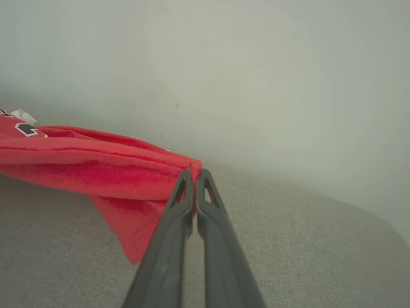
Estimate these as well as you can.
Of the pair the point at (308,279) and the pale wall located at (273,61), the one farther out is the pale wall located at (273,61).
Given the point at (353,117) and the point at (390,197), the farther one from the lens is the point at (390,197).
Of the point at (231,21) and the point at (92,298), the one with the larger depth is the point at (231,21).
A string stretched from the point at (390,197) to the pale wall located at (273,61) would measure 16 in.
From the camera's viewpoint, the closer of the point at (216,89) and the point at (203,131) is the point at (216,89).
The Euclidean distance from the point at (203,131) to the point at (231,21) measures 9 in.
